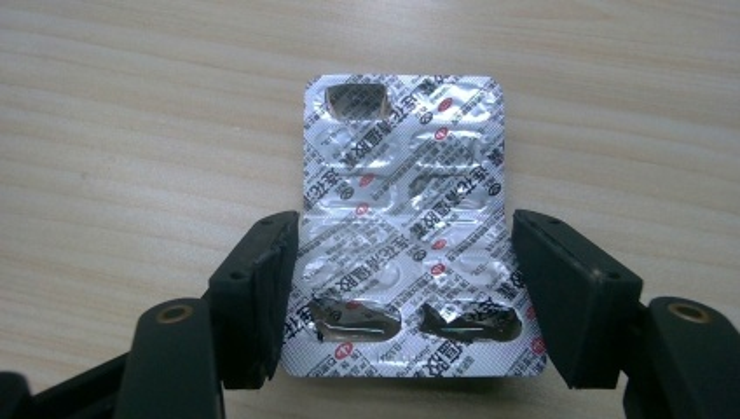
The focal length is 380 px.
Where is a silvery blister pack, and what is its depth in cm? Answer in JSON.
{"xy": [409, 306], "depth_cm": 8.0}
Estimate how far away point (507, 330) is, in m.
0.078
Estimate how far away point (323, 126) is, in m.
0.091
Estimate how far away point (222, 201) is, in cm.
11.8
